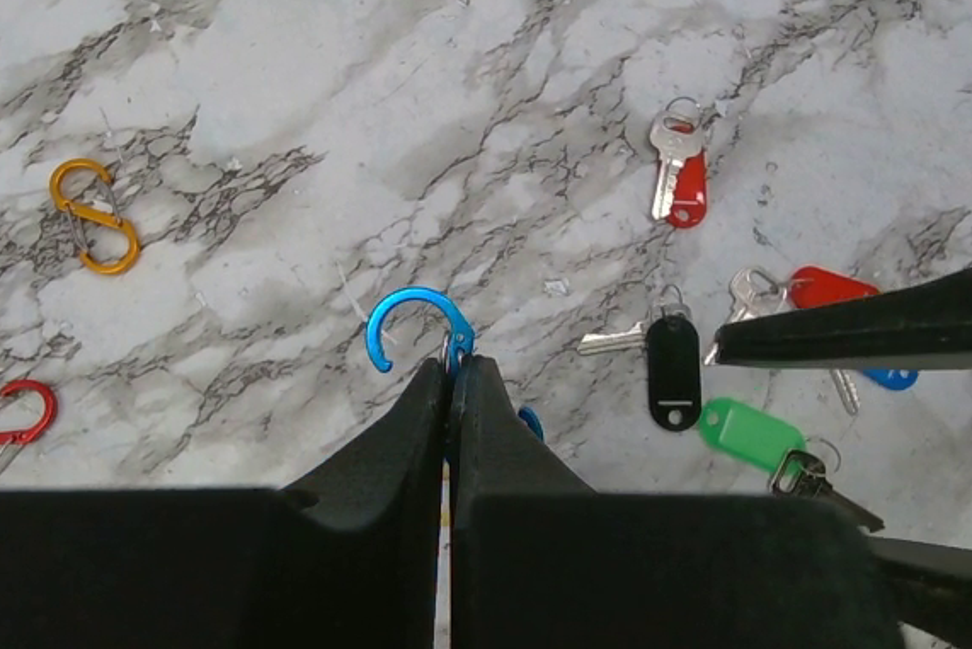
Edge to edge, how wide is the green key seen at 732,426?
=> ~22 mm
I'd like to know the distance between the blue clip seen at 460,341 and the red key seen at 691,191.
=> ~193 mm
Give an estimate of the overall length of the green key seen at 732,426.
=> ~39 mm
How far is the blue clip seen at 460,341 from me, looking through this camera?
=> ~146 mm
